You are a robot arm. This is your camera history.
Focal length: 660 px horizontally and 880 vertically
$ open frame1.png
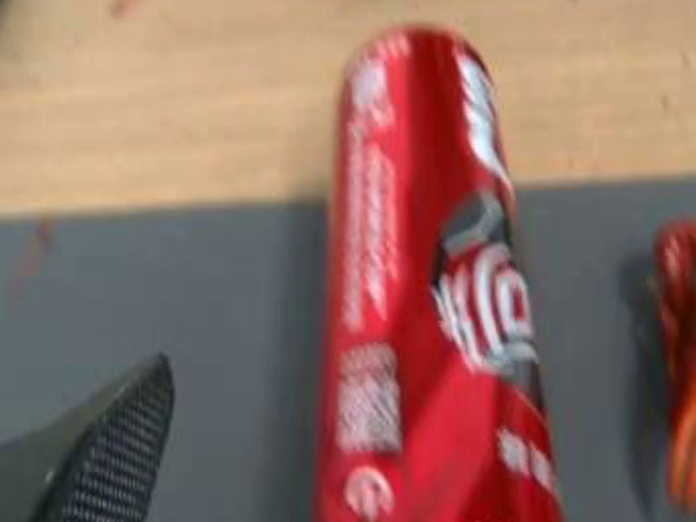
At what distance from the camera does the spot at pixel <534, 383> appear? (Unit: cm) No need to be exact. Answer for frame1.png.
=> 16
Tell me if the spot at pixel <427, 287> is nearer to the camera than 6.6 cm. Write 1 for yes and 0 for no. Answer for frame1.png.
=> 0
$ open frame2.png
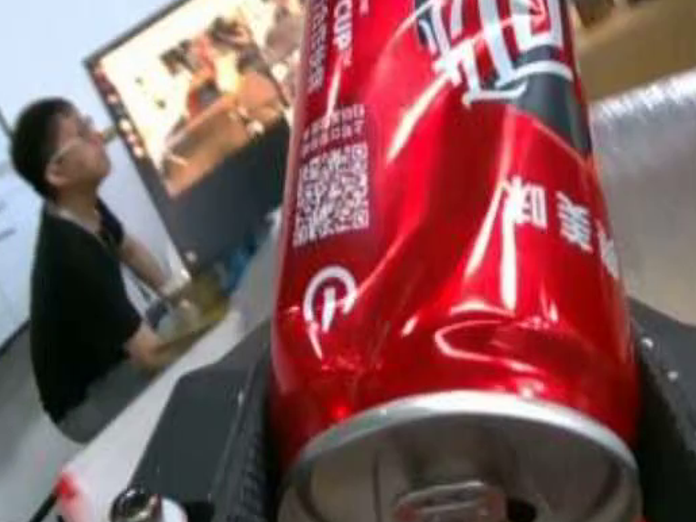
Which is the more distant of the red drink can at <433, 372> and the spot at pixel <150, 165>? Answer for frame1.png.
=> spot at pixel <150, 165>
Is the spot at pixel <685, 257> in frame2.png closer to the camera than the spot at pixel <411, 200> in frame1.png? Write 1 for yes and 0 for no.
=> 0
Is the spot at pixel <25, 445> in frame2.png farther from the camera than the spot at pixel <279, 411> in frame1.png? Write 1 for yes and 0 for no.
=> 1
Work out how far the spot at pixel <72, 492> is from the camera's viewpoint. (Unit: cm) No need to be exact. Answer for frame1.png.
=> 9
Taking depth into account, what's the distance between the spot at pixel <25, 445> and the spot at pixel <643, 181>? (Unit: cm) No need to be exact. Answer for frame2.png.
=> 286
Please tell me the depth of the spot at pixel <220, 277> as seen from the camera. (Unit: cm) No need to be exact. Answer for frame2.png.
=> 144
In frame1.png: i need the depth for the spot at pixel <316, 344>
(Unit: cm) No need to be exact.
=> 22
